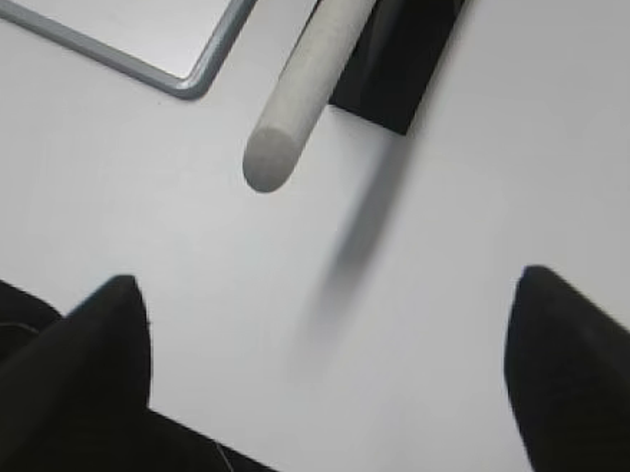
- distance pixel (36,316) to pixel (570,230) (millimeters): 291
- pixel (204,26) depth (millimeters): 386
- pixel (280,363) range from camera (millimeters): 364
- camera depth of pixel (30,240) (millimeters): 376
